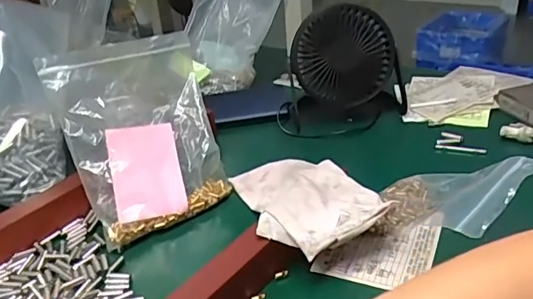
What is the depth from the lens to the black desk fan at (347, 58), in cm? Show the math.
Edges: (289, 59), (398, 60)
Physical size parallel to the image plane ~ 14.4 cm
Size in the image = sqrt((398 - 289)**2 + (60 - 59)**2) = 109 px
Focal length ~ 480 px
Depth = focal length * physical size / size in the image = 480 * 14.4 / 109 = 63.4 cm
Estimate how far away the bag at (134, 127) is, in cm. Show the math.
Edges: (108, 44), (179, 222)
Physical size parallel to the image plane ~ 18.9 cm
Size in the image = sqrt((179 - 108)**2 + (222 - 44)**2) = 192 px
Depth = focal length * physical size / size in the image = 480 * 18.9 / 192 = 47.2 cm
